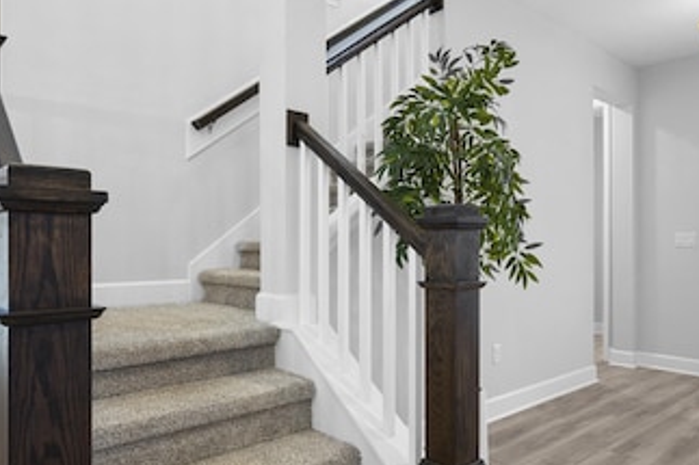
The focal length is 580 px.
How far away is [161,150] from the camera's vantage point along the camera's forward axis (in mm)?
3244

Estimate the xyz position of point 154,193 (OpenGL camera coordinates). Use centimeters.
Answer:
(-105, 21, -321)

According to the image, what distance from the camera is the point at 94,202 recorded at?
1012 millimetres

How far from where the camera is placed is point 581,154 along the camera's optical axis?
4187 millimetres

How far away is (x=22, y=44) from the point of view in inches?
112

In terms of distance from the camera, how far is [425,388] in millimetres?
1680

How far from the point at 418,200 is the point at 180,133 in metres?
1.51

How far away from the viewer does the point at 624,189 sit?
4.95 metres

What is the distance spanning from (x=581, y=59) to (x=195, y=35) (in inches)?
110

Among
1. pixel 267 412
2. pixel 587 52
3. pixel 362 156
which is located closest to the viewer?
pixel 267 412

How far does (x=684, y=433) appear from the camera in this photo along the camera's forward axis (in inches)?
122

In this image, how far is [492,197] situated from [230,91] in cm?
178

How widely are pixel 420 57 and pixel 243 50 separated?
1.09 metres

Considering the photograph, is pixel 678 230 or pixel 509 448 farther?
pixel 678 230

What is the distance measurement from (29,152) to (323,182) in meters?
1.59

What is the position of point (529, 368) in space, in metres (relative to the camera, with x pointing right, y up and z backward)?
(1.20, -0.90, -3.74)

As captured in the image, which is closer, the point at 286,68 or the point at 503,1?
the point at 286,68

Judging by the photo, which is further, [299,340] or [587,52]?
[587,52]

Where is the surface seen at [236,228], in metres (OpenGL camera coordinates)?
(-0.66, 0.02, -3.47)

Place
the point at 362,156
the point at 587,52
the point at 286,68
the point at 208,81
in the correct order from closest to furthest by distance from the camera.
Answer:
the point at 286,68
the point at 362,156
the point at 208,81
the point at 587,52

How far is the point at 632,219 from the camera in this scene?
490 cm

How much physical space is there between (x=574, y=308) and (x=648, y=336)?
45.4 inches

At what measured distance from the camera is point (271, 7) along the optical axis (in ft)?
8.00
